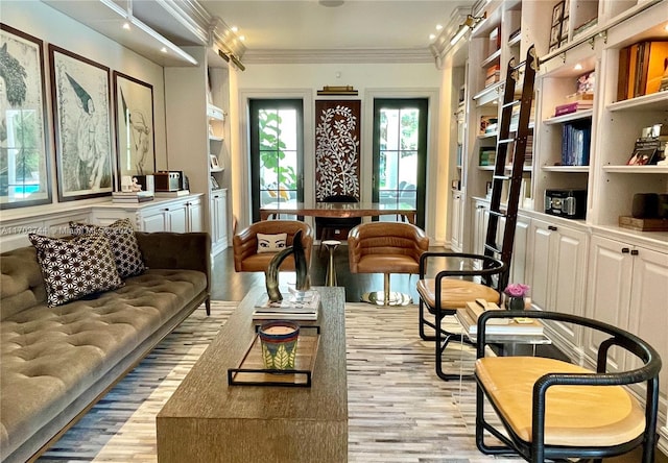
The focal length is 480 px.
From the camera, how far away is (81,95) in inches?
161

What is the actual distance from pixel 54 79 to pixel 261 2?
7.84 feet

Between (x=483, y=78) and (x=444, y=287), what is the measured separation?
10.4ft

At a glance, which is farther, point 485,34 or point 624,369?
point 485,34

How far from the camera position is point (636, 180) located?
281 cm

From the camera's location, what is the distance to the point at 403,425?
7.55ft

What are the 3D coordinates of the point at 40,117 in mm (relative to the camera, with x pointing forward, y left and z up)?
(3523, 2147, 835)

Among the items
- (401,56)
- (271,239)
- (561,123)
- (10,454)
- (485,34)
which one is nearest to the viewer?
(10,454)

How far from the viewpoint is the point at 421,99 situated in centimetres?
744

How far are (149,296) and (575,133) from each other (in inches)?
116

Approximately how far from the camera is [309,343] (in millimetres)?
2127

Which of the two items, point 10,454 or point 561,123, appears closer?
point 10,454

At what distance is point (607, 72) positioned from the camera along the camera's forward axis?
8.89 feet

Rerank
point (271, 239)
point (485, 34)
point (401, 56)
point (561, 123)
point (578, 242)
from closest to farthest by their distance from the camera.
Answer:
point (578, 242) → point (561, 123) → point (271, 239) → point (485, 34) → point (401, 56)

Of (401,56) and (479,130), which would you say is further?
(401,56)

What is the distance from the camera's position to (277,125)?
7570mm

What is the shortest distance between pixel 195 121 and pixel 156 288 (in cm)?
336

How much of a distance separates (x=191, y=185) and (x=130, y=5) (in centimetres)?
244

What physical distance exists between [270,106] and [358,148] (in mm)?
1519

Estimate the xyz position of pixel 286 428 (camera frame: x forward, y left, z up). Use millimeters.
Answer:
(1508, 148, -615)

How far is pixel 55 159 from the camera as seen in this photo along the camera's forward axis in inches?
147

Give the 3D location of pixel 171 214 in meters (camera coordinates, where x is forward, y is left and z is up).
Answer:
(4.92, 1.66, 0.18)

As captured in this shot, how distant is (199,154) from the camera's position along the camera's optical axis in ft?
19.7
